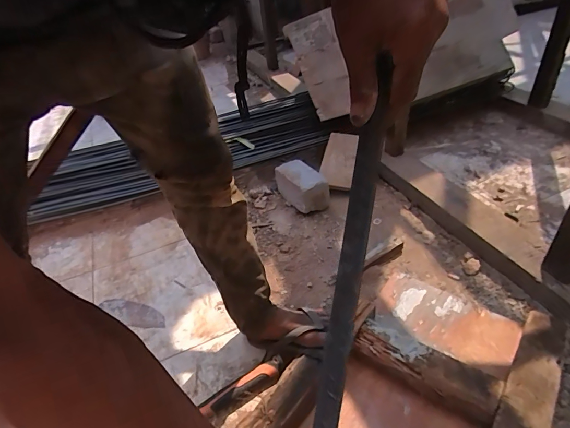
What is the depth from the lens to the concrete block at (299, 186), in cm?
122.4
